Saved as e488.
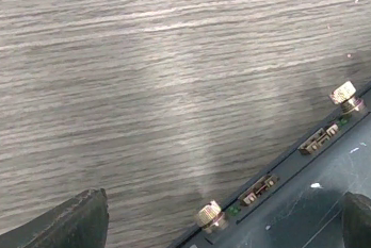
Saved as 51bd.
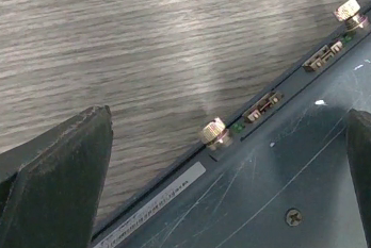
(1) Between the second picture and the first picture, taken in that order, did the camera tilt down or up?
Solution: Up
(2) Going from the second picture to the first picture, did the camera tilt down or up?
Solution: Up
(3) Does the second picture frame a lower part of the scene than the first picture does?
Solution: Yes
